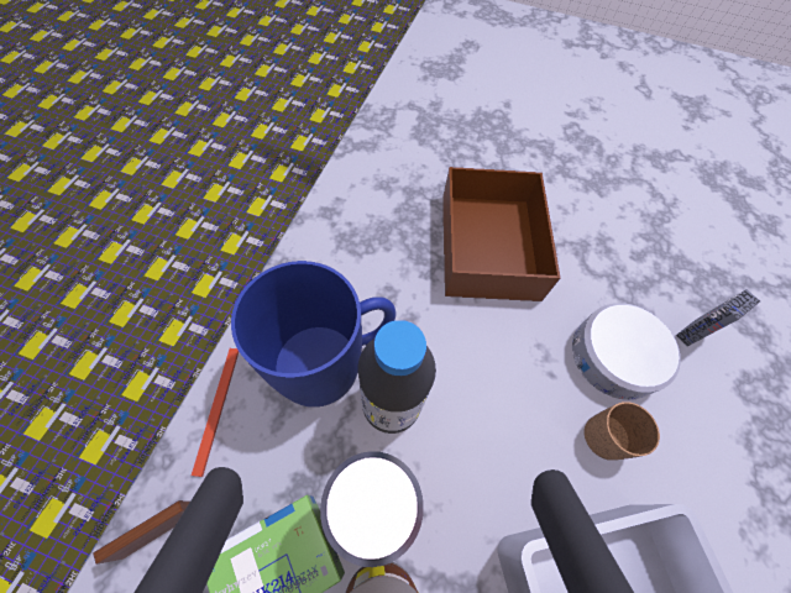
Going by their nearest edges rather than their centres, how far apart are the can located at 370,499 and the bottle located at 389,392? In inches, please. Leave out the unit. 1.2
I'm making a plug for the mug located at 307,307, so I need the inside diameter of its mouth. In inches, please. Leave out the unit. 3.2
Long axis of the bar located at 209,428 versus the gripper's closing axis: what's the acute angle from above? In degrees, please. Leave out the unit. 85
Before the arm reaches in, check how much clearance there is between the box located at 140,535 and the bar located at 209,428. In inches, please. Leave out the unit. 0.7
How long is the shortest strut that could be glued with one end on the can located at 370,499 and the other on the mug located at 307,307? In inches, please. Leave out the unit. 2.3
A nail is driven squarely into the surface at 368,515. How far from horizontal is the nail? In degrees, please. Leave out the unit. 90
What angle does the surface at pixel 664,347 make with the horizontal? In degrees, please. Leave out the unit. 0
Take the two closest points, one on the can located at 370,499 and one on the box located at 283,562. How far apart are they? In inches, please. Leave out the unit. 0.5
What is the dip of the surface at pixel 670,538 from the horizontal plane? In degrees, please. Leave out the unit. 90
